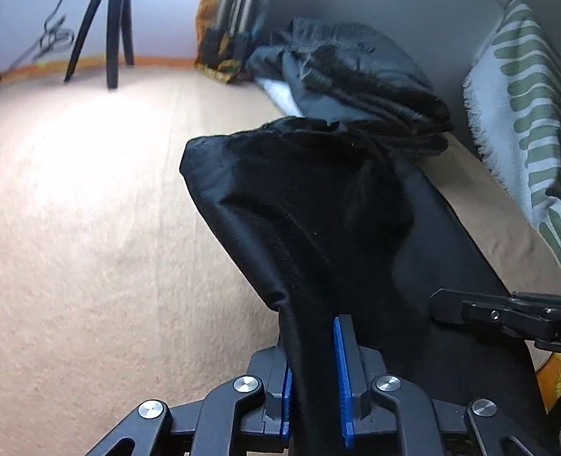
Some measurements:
I'm trying to tell which is farther from the camera, the point at x=227, y=230 or the green-striped pillow @ x=536, y=118. The green-striped pillow @ x=536, y=118.
Does the point at x=514, y=108 lie beyond 200 mm of the camera? Answer yes or no. Yes.
Is the point at x=239, y=398 more distant from the camera than 50 mm? Answer yes or no. Yes.
nearer the camera? the point at x=413, y=153 or the point at x=68, y=170 The point at x=68, y=170.
